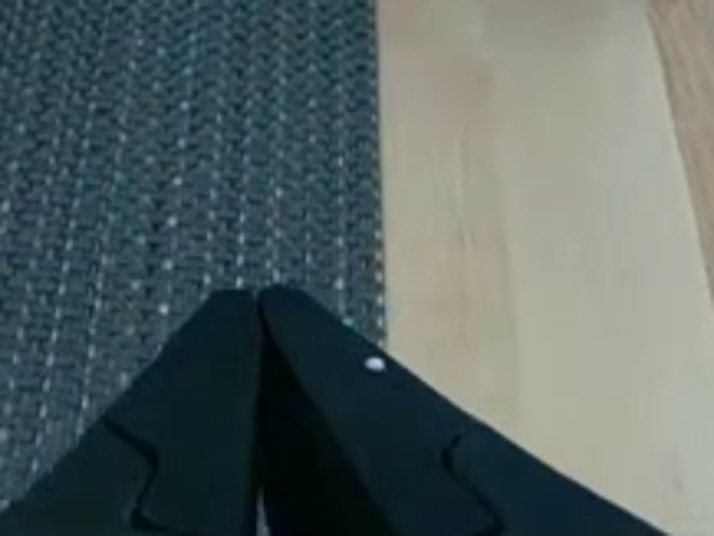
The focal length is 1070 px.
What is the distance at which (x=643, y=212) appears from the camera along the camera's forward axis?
0.792 ft

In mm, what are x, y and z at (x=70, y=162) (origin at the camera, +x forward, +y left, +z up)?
(214, 59, 22)

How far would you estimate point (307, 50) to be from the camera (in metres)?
0.243

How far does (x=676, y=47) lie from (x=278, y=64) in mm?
98

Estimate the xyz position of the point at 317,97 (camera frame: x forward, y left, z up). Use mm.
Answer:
(237, 9, 38)

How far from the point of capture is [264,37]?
242mm

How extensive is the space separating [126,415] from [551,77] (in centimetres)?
19.7

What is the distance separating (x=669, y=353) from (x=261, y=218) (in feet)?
0.275

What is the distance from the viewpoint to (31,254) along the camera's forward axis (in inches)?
7.94

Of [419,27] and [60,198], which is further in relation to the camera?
[419,27]

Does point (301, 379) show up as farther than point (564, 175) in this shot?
No

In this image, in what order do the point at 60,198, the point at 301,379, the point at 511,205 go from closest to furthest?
1. the point at 301,379
2. the point at 60,198
3. the point at 511,205

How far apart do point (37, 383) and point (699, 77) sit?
17.0 cm

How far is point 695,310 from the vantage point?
9.12 inches

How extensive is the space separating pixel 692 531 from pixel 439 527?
15.6cm

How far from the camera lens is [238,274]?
0.210m

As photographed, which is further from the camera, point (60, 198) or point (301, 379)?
point (60, 198)

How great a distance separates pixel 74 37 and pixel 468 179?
0.092m

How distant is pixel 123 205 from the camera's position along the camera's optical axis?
0.694 feet

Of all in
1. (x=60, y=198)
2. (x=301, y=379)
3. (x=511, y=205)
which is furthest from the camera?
(x=511, y=205)

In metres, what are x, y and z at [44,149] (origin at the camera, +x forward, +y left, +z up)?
(0.214, 0.065, 0.024)

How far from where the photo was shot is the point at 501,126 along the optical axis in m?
0.244

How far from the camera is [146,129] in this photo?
0.727 feet
